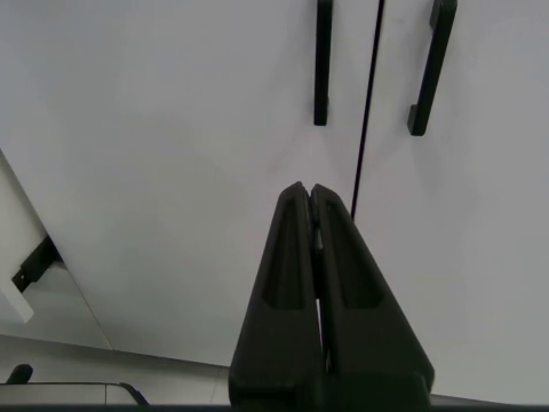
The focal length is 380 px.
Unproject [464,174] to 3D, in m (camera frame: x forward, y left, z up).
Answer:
(0.345, -0.177, 0.029)

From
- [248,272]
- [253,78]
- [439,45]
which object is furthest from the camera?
[248,272]

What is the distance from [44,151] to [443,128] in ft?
1.335

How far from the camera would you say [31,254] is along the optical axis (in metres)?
0.505

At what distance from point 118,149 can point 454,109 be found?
1.065 ft

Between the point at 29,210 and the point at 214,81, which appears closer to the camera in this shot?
the point at 214,81

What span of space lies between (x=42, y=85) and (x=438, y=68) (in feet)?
1.150

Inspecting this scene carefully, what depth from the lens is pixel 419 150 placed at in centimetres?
33.7

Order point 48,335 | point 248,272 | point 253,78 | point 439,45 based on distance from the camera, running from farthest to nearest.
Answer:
point 48,335 → point 248,272 → point 253,78 → point 439,45

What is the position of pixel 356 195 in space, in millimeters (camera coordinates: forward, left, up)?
(380, -82, 10)

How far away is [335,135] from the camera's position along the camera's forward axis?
0.340m

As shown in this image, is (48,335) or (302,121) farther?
(48,335)

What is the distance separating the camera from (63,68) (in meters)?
0.341

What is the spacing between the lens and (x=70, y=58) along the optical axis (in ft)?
1.095

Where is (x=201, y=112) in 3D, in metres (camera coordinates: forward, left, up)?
(0.348, 0.068, 0.086)

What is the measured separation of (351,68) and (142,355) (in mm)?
679

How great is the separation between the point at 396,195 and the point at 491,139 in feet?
0.319

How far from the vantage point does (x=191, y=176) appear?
39.7 cm

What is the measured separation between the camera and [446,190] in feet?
1.176

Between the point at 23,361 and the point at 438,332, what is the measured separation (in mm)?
772

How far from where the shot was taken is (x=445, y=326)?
485 millimetres

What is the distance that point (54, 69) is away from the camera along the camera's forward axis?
343 mm

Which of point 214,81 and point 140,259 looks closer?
point 214,81
